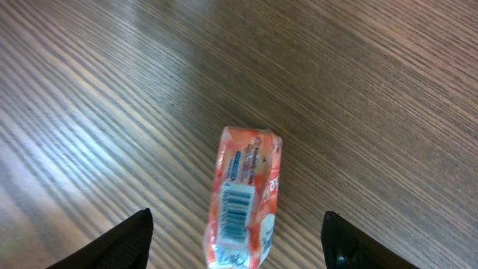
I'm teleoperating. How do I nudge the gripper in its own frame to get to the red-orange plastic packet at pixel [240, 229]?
0.2 cm to the right, 2.1 cm down, 1.7 cm forward
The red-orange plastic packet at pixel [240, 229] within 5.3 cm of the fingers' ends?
yep
